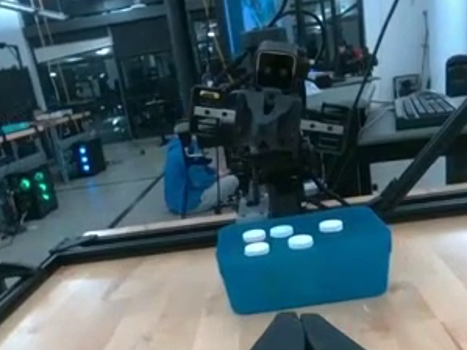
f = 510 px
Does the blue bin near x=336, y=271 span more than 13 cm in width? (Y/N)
Y
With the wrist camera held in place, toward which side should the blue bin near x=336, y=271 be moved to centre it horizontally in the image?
left
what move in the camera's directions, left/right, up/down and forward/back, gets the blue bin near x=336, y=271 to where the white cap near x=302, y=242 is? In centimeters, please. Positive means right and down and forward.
[-3.3, -2.9, +2.0]
